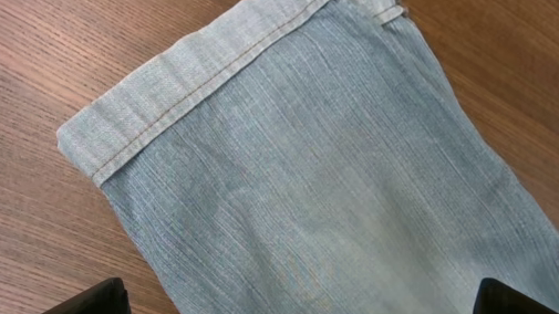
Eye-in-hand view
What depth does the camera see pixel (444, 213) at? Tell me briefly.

The depth is 0.247 metres.

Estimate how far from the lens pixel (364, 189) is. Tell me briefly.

Roughly 0.240 metres.

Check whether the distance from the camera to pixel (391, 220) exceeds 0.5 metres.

no

